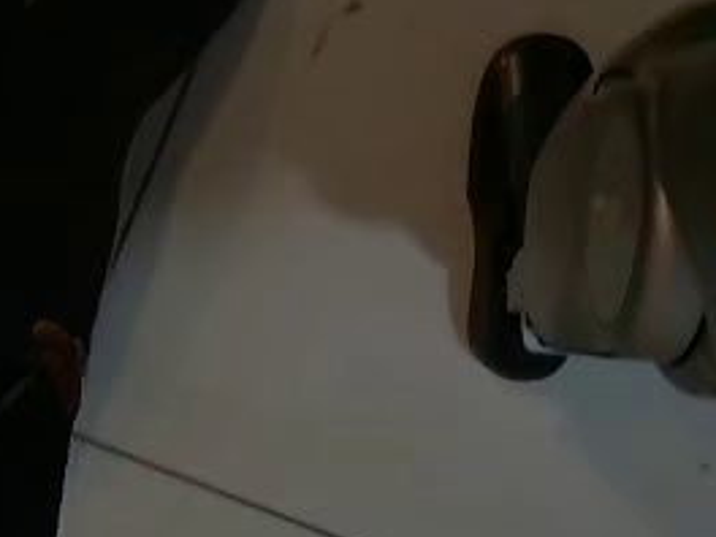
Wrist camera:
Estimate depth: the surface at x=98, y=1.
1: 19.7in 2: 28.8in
1
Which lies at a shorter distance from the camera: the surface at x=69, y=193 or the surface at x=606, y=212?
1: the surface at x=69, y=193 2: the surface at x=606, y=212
2
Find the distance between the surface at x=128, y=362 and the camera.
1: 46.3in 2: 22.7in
2
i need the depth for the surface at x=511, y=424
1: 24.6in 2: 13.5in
1
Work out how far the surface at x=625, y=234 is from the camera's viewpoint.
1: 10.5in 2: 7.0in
1
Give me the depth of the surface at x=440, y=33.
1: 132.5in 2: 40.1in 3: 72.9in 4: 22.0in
4
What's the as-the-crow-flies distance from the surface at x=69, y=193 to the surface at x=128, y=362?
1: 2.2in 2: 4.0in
2
